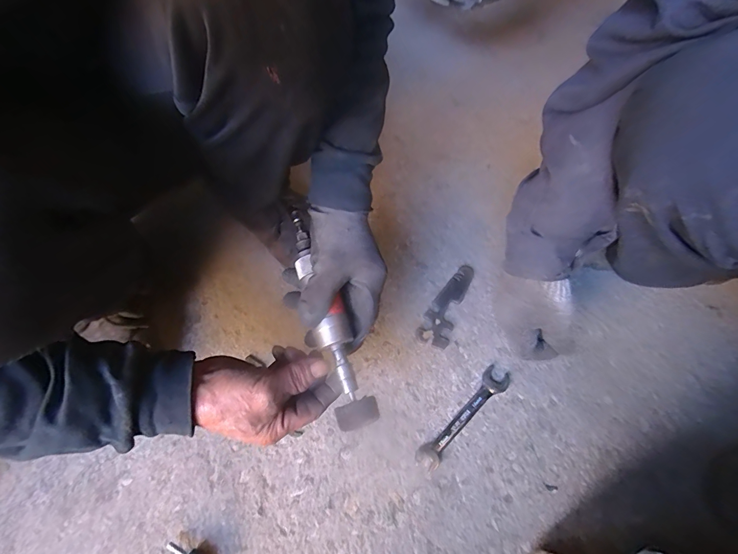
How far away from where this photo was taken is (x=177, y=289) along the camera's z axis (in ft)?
1.754

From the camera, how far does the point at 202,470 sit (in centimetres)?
43.7

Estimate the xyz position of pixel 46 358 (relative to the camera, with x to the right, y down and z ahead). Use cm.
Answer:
(-24.6, 6.2, 28.8)

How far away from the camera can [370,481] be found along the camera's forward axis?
1.442 feet

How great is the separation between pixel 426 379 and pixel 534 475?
0.167m

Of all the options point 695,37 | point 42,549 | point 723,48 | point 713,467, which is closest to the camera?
point 723,48

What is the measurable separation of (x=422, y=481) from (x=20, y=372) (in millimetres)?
398

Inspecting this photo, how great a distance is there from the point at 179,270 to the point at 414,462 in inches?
16.44

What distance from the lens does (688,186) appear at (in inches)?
10.27

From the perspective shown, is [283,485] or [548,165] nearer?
[548,165]

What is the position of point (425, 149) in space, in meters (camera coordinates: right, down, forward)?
(0.112, -0.252, 0.742)

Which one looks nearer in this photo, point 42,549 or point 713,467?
point 42,549

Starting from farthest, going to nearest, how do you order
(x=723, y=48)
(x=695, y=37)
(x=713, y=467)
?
(x=713, y=467), (x=695, y=37), (x=723, y=48)

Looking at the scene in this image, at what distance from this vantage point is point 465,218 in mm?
656

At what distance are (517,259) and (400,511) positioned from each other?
12.34 inches

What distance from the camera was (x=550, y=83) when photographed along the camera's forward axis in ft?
2.888

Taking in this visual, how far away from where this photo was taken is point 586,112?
330 mm

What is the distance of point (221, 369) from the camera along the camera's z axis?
1.124 ft

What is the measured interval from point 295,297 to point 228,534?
10.49 inches

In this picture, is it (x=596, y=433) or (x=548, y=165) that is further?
(x=596, y=433)

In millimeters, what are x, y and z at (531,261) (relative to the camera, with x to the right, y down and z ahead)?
(174, -17, 401)

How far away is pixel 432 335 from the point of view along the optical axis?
532 mm

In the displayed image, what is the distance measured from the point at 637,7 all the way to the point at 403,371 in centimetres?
44.8
